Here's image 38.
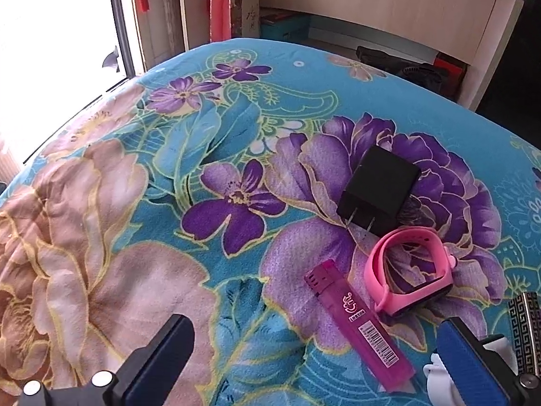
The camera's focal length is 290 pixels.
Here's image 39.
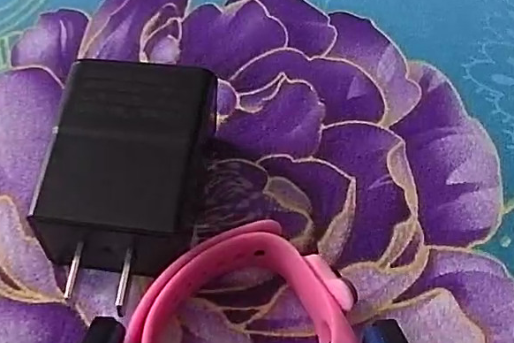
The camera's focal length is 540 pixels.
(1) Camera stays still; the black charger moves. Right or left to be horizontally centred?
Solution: Right
